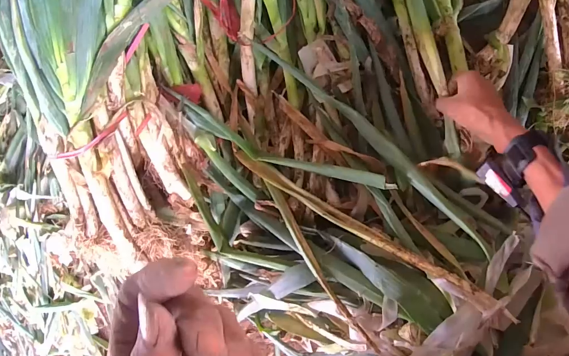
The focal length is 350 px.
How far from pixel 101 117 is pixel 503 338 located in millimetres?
707

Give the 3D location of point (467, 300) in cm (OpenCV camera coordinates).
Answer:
(22.5, 15.5, 37.4)

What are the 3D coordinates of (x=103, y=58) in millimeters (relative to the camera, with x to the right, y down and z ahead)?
(-322, -205, 519)

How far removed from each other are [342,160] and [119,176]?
0.39 metres

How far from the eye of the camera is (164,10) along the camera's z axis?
0.61 metres

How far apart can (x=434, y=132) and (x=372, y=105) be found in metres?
0.12

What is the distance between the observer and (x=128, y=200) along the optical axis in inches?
23.21

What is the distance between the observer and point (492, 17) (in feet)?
1.76

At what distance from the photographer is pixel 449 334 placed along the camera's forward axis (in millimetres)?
378

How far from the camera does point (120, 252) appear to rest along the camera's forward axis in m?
0.58

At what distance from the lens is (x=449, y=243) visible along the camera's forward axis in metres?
0.45

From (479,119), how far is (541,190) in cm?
12.2

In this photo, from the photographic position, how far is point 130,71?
592 mm

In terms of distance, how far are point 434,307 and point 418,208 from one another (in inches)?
6.50

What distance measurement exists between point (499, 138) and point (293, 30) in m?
0.44

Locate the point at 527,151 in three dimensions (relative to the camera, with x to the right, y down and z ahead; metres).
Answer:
(0.262, -0.035, 0.316)

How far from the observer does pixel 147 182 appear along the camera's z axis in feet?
2.13

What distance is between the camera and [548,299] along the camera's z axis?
35.0cm
